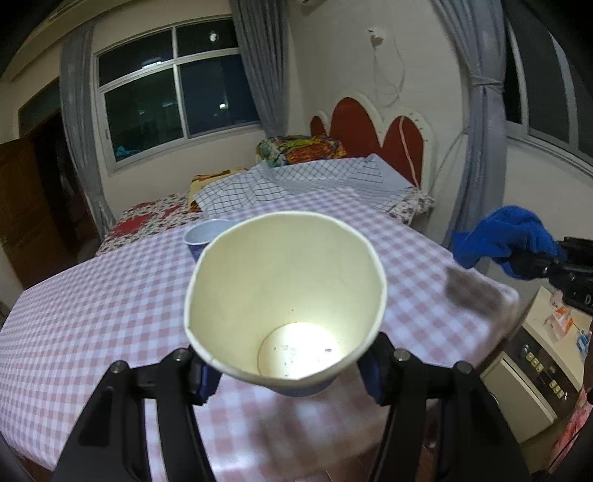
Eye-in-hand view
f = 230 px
(1) So how far away from us is pixel 409,233 in this picture?
Solution: The depth is 14 in.
(2) What depth would a depth sensor at the camera report for the paper cup at 285,296?
Solution: I'd say 5 in.
(3) Need depth of pixel 252,227 from the camera.
Solution: Close to 4 in.
(4) Is it the case that pixel 196,390 is closer to the camera than pixel 251,160? Write 1 for yes and 0 for no.
Solution: 1
(5) How far does pixel 337,60 lie from the point of view of this shot?
Solution: Somewhere near 49 in.
